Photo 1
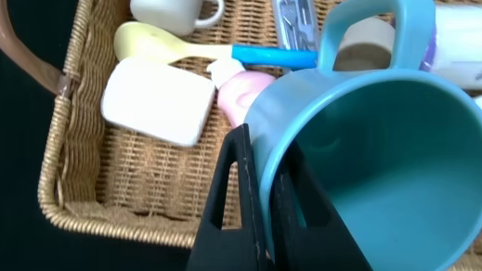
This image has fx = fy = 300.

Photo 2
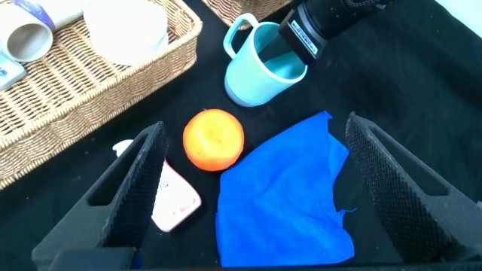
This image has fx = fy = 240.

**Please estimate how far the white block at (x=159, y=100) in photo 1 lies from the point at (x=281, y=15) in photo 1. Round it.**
13 cm

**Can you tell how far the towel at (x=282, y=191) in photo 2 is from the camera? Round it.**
29 cm

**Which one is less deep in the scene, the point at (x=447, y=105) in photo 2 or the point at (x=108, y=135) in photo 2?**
the point at (x=108, y=135) in photo 2

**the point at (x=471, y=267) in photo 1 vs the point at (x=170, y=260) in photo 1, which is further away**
the point at (x=170, y=260) in photo 1

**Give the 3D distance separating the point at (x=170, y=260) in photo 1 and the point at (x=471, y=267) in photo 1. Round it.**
22 cm

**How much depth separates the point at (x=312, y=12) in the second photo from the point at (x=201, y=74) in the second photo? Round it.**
12 cm

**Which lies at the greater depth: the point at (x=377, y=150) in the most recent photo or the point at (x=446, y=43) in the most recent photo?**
the point at (x=446, y=43) in the most recent photo

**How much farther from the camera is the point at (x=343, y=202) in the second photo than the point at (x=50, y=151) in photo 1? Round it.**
14 cm

